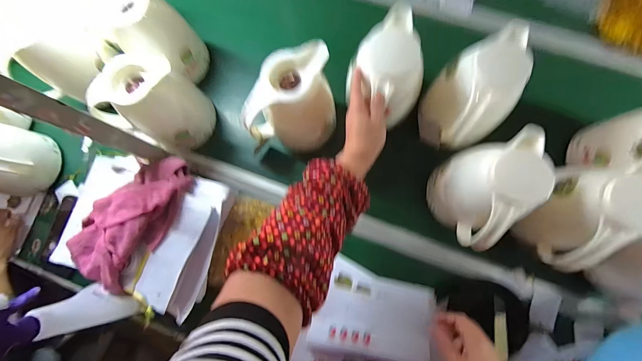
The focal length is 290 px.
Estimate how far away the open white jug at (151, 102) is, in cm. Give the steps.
Edges: (96, 76), (214, 129)
Actual span: about 23.5 cm
Apparent span = sqrt((214 - 96)^2 + (129 - 76)^2) = 129 px
Depth = focal length * actual span / apparent span = 290 * 23.5 / 129 = 52.8 cm
